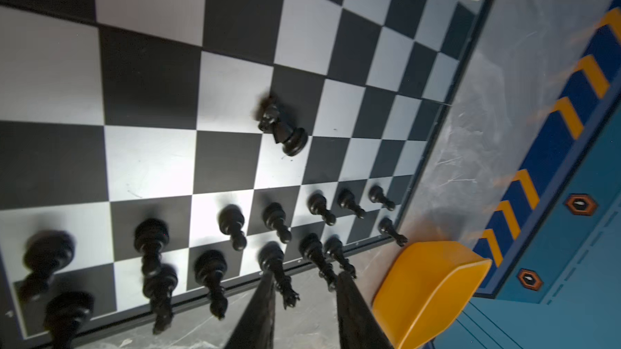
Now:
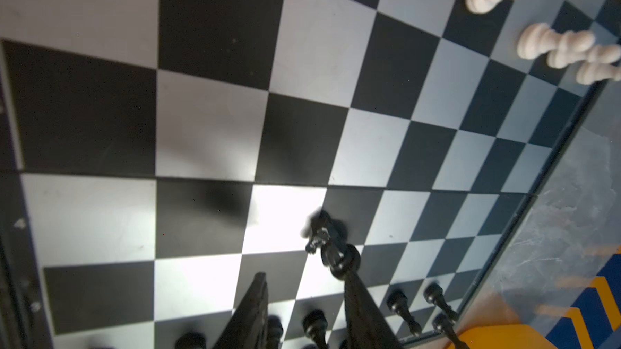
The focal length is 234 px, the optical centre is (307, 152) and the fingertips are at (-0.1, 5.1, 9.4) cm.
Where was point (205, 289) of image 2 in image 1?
[163, 170]
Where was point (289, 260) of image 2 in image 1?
[244, 143]
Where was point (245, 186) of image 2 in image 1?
[193, 53]
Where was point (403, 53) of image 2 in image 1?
out of view
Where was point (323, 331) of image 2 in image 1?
[281, 220]
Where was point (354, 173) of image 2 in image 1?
[297, 55]
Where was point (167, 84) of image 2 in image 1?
out of view
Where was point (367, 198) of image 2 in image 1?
[310, 85]
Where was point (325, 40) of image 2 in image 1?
out of view
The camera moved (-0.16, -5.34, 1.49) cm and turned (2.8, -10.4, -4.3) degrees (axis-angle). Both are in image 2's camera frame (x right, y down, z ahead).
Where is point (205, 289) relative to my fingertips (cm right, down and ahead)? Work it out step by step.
Same point in image 1: (163, 170)
Lens distortion: small
Corrected for the turn = (163, 170) rotated by (-2.8, 10.4, 4.3) degrees = (215, 171)
Shift in y = 171 - 289 = -118 px
Pixels from centre = 171 - 152 = 19 px
Depth = (focal length · move down - pixels from centre · move ahead) / shift = (234 · (-5.34) - 19 · 1.49) / (-118) = (-1249.56 - 28.31) / (-118) = -1277.87 / (-118) = 10.8 cm
Right of the camera ≈ -4.7 cm
Down from the camera ≈ 5.9 cm
From the fingertips = (right, down, depth) - fingertips = (-4.7, 5.9, 10.8) - (-0.1, 5.1, 9.4) = (-4.6, 0.8, 1.4) cm
If I closed now, would that point be between the fingertips? maybe
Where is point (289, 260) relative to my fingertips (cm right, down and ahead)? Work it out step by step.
Same point in image 1: (244, 143)
Lens distortion: small
Corrected for the turn = (244, 143) rotated by (-2.8, 10.4, 4.3) degrees = (288, 152)
Shift in y = 152 - 260 = -108 px
Pixels from centre = 152 - 152 = 0 px
Depth = (focal length · move down - pixels from centre · move ahead) / shift = (234 · (-5.34) - 0 · 1.49) / (-108) = (-1249.56 - 0) / (-108) = -1249.56 / (-108) = 11.6 cm
Right of the camera ≈ -0.9 cm
Down from the camera ≈ 5.0 cm
From the fingertips = (right, down, depth) - fingertips = (-0.9, 5.0, 11.6) - (-0.1, 5.1, 9.4) = (-0.8, -0.1, 2.2) cm
If I closed now, would that point be between the fingertips? no
